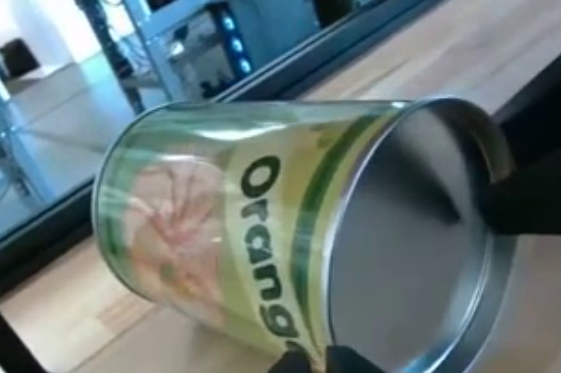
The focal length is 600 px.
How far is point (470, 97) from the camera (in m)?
0.265
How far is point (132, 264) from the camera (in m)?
0.164
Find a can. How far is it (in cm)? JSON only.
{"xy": [287, 223], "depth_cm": 11.8}
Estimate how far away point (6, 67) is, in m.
3.375
